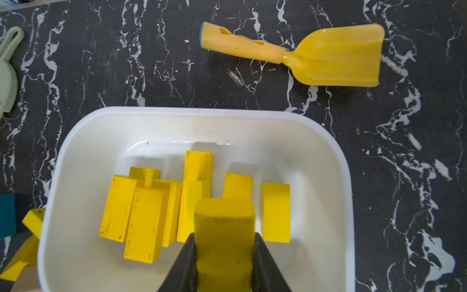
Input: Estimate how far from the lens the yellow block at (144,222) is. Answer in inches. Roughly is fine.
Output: 6 in
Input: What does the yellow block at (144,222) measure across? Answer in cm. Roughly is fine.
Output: 3 cm
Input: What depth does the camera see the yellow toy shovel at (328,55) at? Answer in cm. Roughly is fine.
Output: 19 cm
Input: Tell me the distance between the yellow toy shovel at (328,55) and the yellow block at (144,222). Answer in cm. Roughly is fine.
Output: 26 cm
